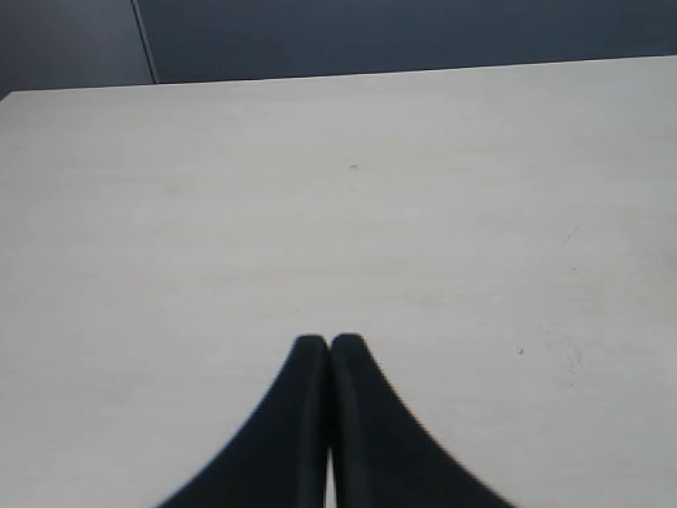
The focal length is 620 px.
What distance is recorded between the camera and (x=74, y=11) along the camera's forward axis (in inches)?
34.59

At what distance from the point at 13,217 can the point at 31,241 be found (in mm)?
47

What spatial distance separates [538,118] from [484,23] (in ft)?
1.16

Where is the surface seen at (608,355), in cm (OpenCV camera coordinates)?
(14.9, 5.6, 35.3)

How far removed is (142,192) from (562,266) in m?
0.34

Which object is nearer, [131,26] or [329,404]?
[329,404]

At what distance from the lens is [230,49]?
0.91 meters

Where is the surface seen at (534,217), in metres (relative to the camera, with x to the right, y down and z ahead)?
(0.144, -0.027, 0.460)

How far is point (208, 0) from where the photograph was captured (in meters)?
0.86

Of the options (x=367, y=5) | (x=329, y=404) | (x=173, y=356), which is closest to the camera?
(x=329, y=404)

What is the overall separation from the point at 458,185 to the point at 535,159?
3.05 inches

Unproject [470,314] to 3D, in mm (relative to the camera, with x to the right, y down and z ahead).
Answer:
(81, 37, 383)

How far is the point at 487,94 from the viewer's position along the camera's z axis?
63.2 centimetres

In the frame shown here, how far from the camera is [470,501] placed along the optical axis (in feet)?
0.23

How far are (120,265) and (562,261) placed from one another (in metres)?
0.31

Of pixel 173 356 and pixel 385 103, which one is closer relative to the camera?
pixel 173 356

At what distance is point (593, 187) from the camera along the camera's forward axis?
48.8 centimetres

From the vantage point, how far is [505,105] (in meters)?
0.61

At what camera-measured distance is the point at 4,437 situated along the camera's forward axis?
33.2 cm

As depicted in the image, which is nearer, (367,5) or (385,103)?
(385,103)

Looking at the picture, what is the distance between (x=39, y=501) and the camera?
0.30 metres

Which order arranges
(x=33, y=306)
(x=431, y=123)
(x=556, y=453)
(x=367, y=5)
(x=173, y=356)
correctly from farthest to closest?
(x=367, y=5) → (x=431, y=123) → (x=33, y=306) → (x=173, y=356) → (x=556, y=453)

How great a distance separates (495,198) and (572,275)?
0.321 ft
